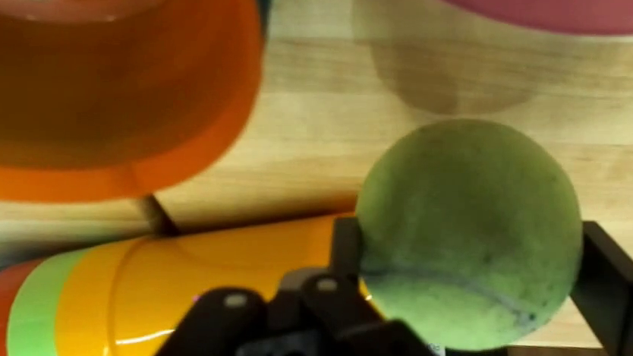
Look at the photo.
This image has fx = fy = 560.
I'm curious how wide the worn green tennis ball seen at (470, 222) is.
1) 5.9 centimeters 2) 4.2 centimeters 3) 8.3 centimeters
1
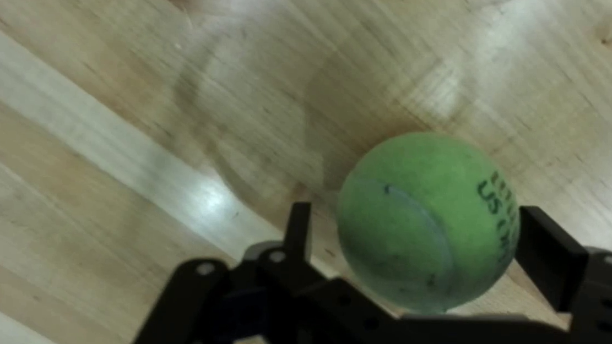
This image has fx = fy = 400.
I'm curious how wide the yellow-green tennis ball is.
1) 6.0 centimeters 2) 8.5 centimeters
1
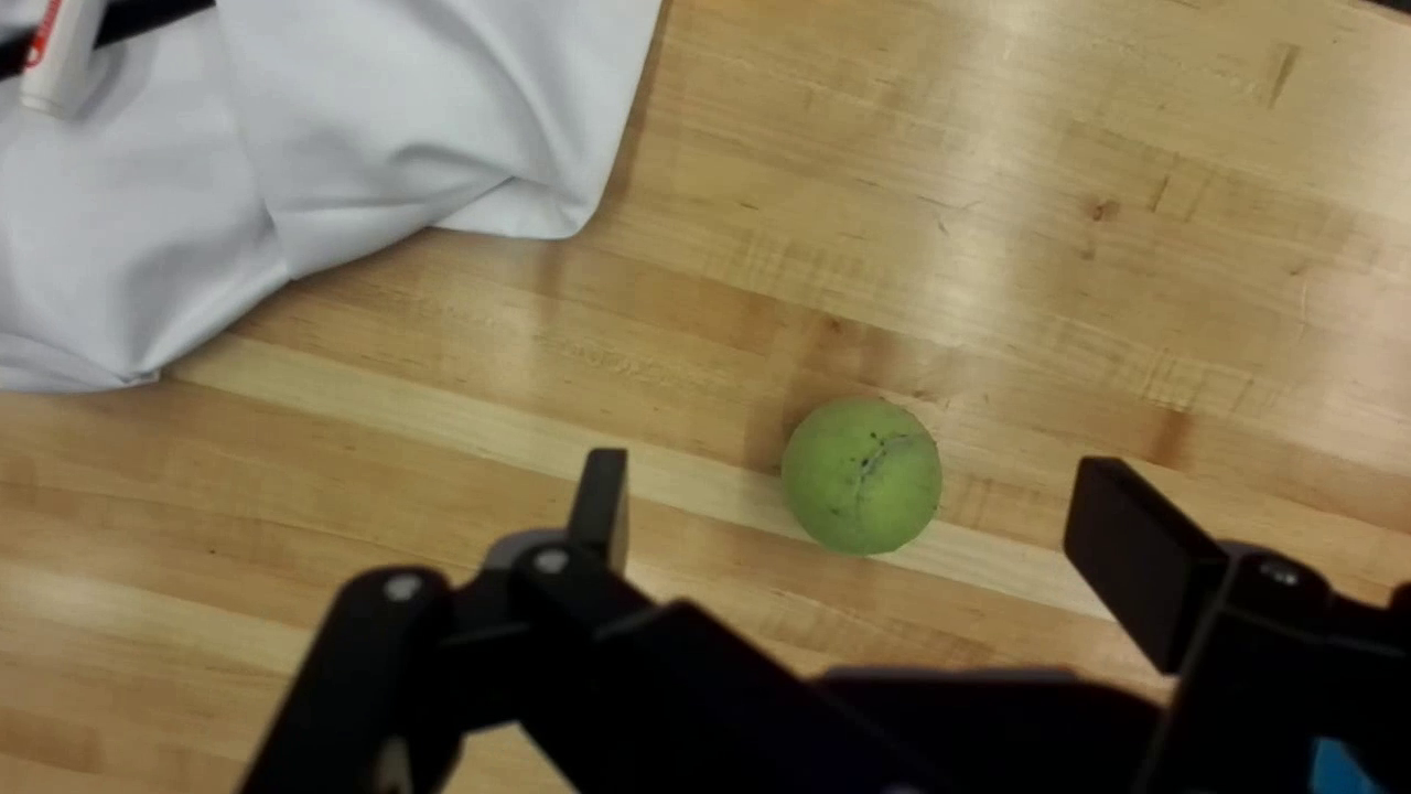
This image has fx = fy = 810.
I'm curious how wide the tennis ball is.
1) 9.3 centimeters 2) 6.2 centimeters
2
